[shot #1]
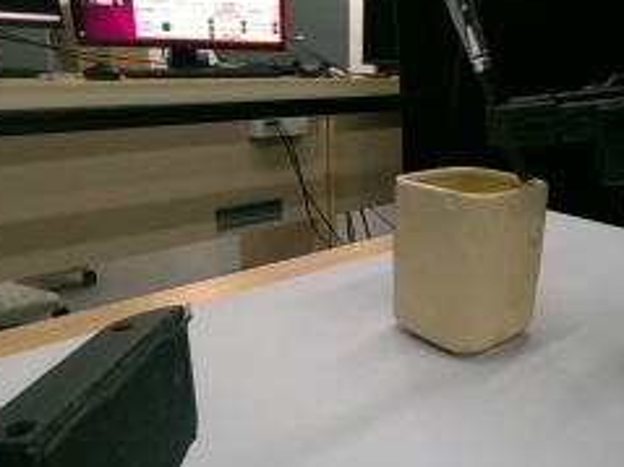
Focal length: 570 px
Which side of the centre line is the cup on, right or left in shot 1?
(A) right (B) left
(A)
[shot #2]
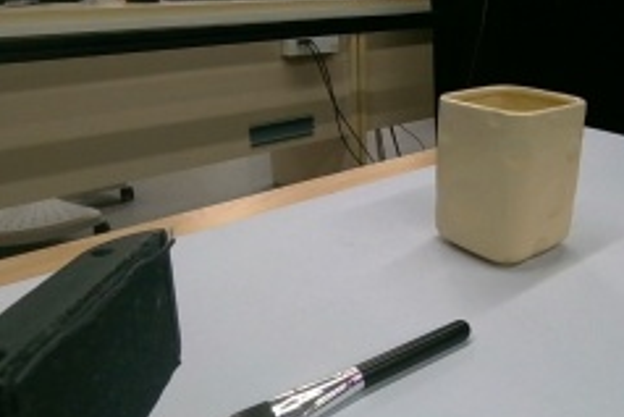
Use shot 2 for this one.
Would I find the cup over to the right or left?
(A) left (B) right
(B)
